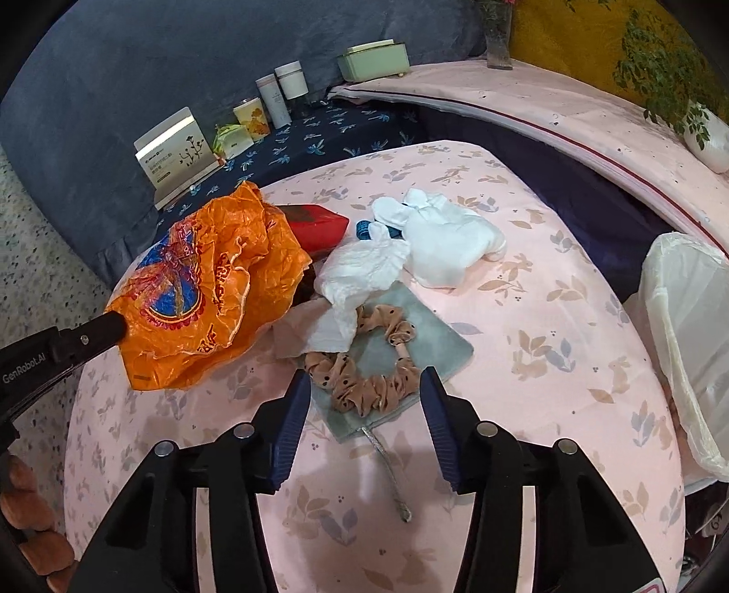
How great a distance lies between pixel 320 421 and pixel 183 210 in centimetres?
61.3

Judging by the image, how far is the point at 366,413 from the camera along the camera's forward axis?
0.152m

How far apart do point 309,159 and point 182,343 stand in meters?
0.543

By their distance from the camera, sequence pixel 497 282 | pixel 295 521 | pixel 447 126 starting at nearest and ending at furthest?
1. pixel 295 521
2. pixel 497 282
3. pixel 447 126

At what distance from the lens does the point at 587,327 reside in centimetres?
14.9

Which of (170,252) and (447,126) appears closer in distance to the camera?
(170,252)

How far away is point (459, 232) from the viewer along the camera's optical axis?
0.186 metres

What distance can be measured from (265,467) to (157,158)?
919mm

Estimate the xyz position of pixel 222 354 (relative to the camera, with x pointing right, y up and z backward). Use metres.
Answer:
(-0.080, -0.027, -0.141)

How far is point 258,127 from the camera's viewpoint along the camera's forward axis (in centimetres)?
68.1

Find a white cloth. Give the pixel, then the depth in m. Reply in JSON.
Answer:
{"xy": [447, 237], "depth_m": 0.188}

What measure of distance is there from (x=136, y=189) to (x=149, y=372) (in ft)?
2.795

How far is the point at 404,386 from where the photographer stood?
0.155 m

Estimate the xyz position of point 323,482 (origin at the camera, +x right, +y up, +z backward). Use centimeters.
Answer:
(-2.5, -10.2, -13.9)

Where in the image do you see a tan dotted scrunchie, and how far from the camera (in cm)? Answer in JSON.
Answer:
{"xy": [365, 381], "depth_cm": 16.0}

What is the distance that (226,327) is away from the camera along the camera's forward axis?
0.414ft

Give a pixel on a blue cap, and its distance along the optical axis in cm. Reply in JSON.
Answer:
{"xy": [362, 228], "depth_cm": 24.0}

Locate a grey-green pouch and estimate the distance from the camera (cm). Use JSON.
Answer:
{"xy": [424, 338], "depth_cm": 17.4}

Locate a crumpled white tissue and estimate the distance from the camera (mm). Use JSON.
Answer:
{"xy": [360, 274], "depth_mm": 190}

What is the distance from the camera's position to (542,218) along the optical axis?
0.699ft

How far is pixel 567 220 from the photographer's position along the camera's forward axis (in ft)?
1.571

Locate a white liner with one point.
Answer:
(683, 342)

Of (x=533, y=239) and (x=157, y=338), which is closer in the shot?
(x=157, y=338)
